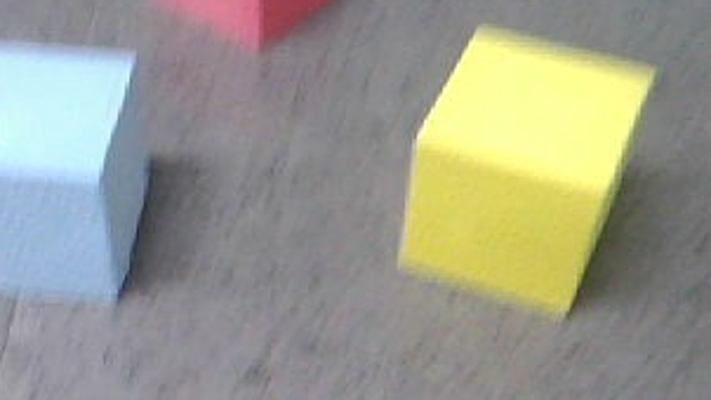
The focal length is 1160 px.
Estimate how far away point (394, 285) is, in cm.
39.9
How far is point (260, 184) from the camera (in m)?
0.433
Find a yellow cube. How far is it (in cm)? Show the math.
Position in the image: (528, 163)
Opposite edges: (417, 133), (614, 197)
Span in pixels = √((614 - 417)² + (197 - 133)²) = 207 px
True span ≈ 6.2 cm
Depth = focal length · true span / span in pixels = 1160 · 6.2 / 207 = 34.7 cm
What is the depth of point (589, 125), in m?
0.361
